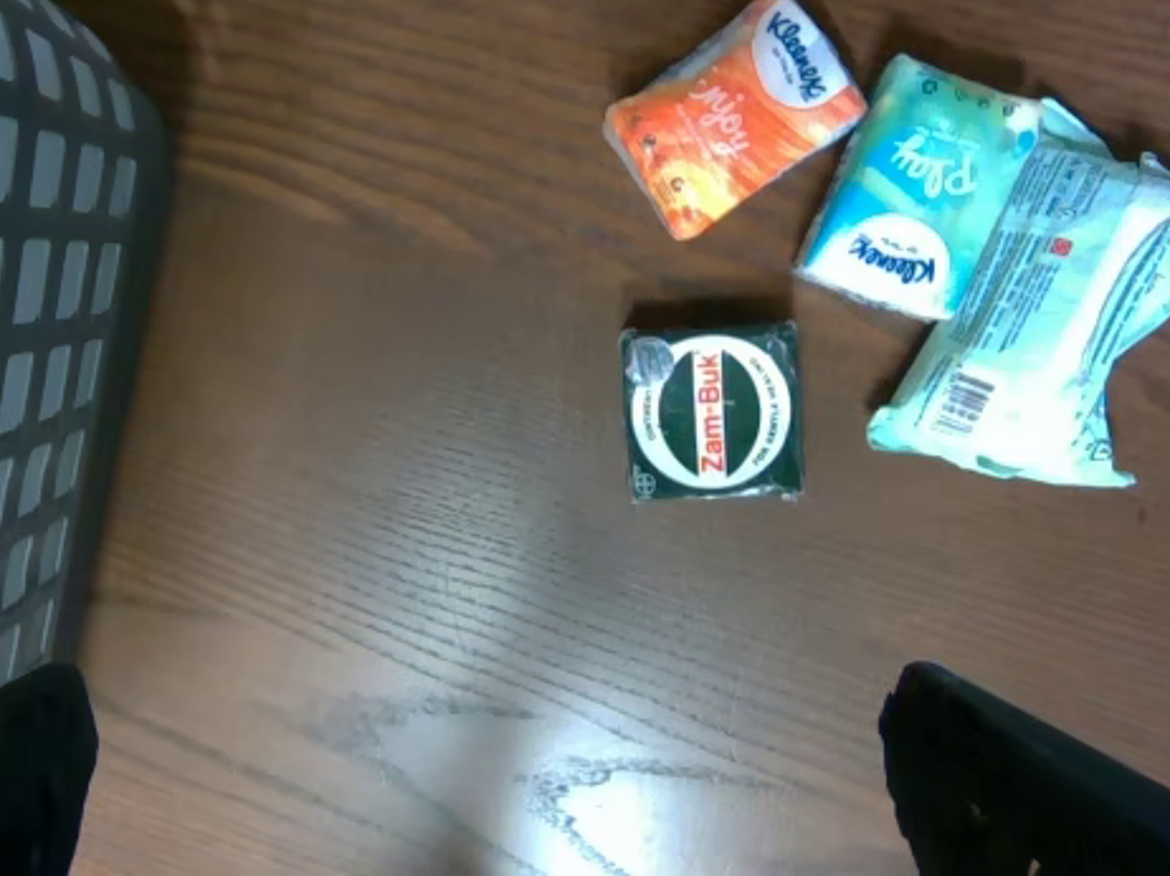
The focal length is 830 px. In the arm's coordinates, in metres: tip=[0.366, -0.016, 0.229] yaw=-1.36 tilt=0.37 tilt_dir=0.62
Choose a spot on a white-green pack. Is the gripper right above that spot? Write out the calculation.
White-green pack: at (1113, 241)
Where the gripper would land: (569, 434)
Gap right in the picture ≈ 0.169 m
Gap up in the picture ≈ 0.071 m
Picture right, in the arm's axes = (cos(yaw), sin(yaw)) = (cos(-1.36), sin(-1.36)) = (0.209, -0.978)
Picture up, in the arm's axes = (-sin(yaw), cos(yaw)) = (0.978, 0.209)
Move = gap right × picture right + gap up × picture up = 0.169 × (0.209, -0.978) + 0.071 × (0.978, 0.209) = (0.105, -0.150) m
Target = tip + move = (0.366, -0.016) + (0.105, -0.150) = (0.471, -0.166) m
Distance to move = √(0.105² + (-0.150)²) = 0.183 m
Lined up (within 0.02 m)? 0.183 ≥ 0.02, so no
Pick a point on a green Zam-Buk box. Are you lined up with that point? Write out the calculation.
Green Zam-Buk box: at (712, 381)
Where the gripper would land: (569, 434)
Gap right in the picture ≈ 0.052 m
Gap up in the picture ≈ 0.025 m
Picture right, in the arm's axes = (cos(yaw), sin(yaw)) = (cos(-1.36), sin(-1.36)) = (0.209, -0.978)
Picture up, in the arm's axes = (-sin(yaw), cos(yaw)) = (0.978, 0.209)
Move = gap right × picture right + gap up × picture up = 0.052 × (0.209, -0.978) + 0.025 × (0.978, 0.209) = (0.035, -0.046) m
Target = tip + move = (0.366, -0.016) + (0.035, -0.046) = (0.401, -0.062) m
Distance to move = √(0.035² + (-0.046)²) = 0.058 m
Lined up (within 0.02 m)? 0.058 ≥ 0.02, so no
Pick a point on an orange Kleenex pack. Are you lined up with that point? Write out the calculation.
Orange Kleenex pack: at (758, 102)
Where the gripper would land: (569, 434)
Gap right in the picture ≈ 0.062 m
Gap up in the picture ≈ 0.117 m
Picture right, in the arm's axes = (cos(yaw), sin(yaw)) = (cos(-1.36), sin(-1.36)) = (0.209, -0.978)
Picture up, in the arm's axes = (-sin(yaw), cos(yaw)) = (0.978, 0.209)
Move = gap right × picture right + gap up × picture up = 0.062 × (0.209, -0.978) + 0.117 × (0.978, 0.209) = (0.127, -0.036) m
Target = tip + move = (0.366, -0.016) + (0.127, -0.036) = (0.493, -0.052) m
Distance to move = √(0.127² + (-0.036)²) = 0.132 m
Lined up (within 0.02 m)? 0.132 ≥ 0.02, so no
